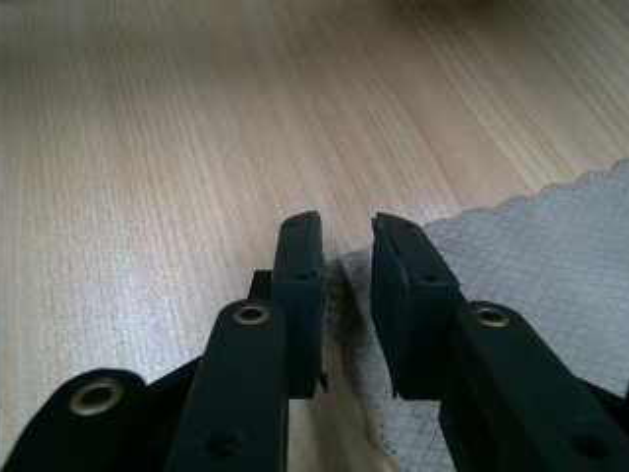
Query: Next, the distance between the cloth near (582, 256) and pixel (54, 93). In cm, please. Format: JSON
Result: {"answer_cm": 17.1}
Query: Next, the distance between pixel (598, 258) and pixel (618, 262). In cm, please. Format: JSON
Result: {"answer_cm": 0.5}
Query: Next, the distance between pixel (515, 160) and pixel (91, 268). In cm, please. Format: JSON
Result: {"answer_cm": 12.8}
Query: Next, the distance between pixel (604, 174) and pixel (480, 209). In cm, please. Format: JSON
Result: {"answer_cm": 4.4}
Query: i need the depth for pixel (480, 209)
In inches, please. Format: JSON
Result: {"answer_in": 4.9}
